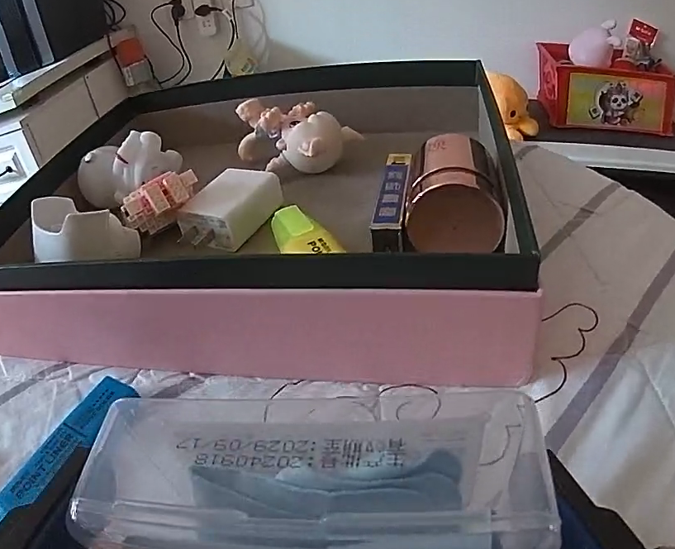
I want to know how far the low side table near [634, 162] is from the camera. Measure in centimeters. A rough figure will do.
96 centimeters.
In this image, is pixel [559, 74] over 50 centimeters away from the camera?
Yes.
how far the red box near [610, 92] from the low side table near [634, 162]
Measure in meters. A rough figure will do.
0.19 meters.
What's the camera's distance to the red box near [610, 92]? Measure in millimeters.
1017 millimeters.
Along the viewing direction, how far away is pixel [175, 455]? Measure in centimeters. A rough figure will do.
9 centimeters.
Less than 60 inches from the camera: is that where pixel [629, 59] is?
Yes.
